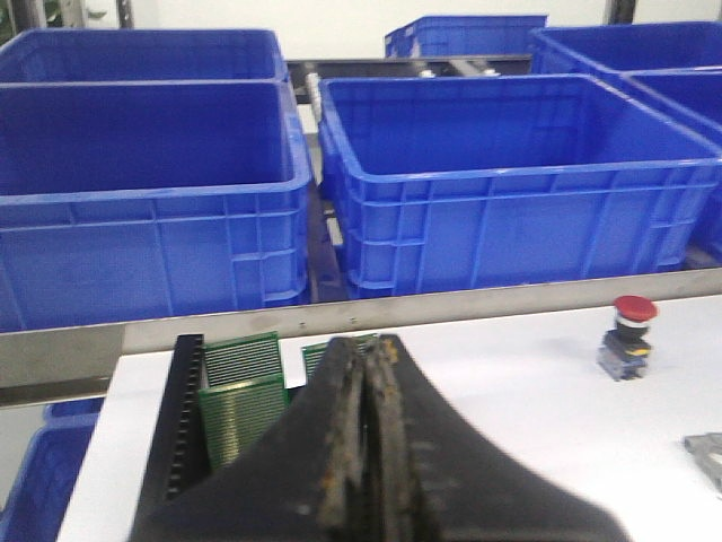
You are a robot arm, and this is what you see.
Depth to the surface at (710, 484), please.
42.7 cm
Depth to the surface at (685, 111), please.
73.6 cm
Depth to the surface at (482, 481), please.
6.5 cm
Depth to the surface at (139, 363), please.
56.1 cm
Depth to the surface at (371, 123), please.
82.2 cm
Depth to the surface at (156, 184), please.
81.5 cm
